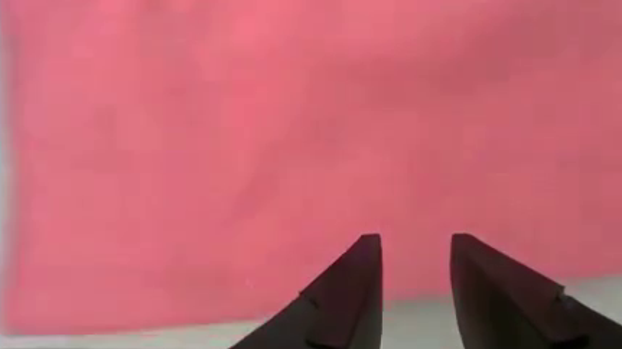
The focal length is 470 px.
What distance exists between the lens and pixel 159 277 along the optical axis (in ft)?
0.587

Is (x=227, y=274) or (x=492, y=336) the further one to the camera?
(x=227, y=274)

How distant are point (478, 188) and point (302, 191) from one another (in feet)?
0.206

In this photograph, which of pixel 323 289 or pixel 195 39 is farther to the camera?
pixel 195 39

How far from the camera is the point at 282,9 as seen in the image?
178mm

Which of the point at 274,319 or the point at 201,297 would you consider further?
the point at 201,297

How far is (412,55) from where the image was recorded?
167mm

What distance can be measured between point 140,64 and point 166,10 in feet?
0.074

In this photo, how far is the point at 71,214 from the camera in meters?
0.187

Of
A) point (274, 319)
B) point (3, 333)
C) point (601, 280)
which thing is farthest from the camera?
point (3, 333)

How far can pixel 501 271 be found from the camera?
79 mm

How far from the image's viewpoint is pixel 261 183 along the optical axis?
174 mm

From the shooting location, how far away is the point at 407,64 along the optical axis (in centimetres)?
16.7

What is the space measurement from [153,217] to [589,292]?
0.158 meters

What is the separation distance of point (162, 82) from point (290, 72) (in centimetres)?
4.9

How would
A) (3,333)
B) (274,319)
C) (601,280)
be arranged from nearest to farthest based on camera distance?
(274,319), (601,280), (3,333)

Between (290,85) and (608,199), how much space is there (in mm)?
120

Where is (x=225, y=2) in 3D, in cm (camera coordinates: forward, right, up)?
(18.3, -3.1, 6.5)

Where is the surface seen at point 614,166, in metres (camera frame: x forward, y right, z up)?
(0.150, 0.106, 0.003)

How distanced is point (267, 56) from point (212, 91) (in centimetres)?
2.4

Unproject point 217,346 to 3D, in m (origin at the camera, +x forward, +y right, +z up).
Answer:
(0.169, -0.032, -0.061)

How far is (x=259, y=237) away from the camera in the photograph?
16.9 cm

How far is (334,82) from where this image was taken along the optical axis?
172 mm
